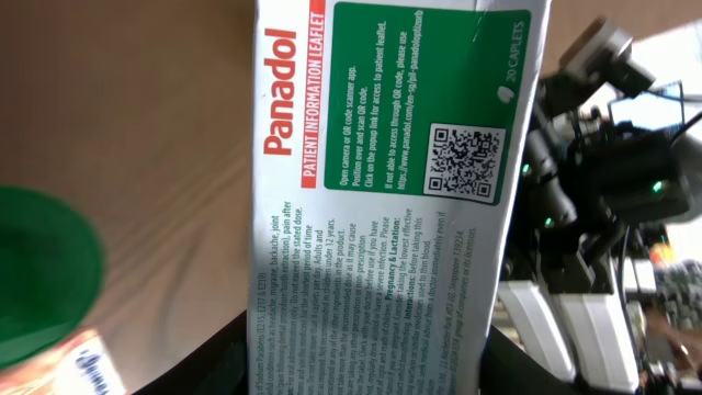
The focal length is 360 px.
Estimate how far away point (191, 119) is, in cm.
28.4
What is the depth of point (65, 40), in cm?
22.5
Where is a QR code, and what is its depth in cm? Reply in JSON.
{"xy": [464, 155], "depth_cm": 6.3}
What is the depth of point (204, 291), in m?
0.270
